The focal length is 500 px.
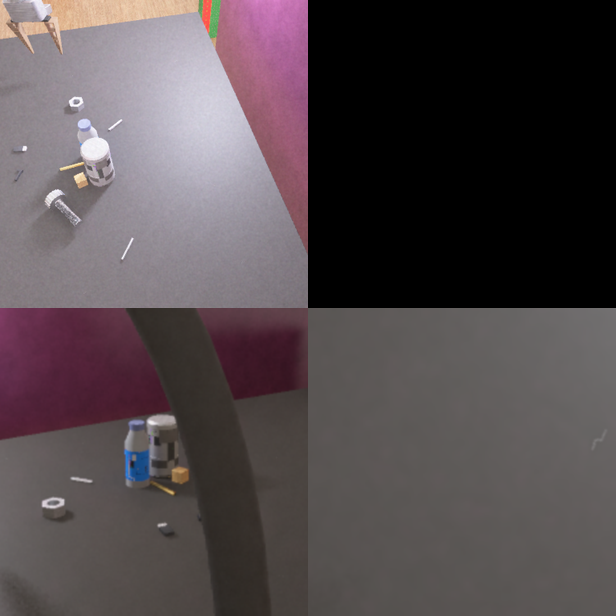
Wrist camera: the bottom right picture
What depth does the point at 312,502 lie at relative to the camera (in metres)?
0.190

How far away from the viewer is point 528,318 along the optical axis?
0.178m

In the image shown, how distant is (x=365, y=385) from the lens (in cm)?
18.0

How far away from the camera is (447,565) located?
201 millimetres

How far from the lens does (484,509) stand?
19.6 cm

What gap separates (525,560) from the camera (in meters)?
0.203
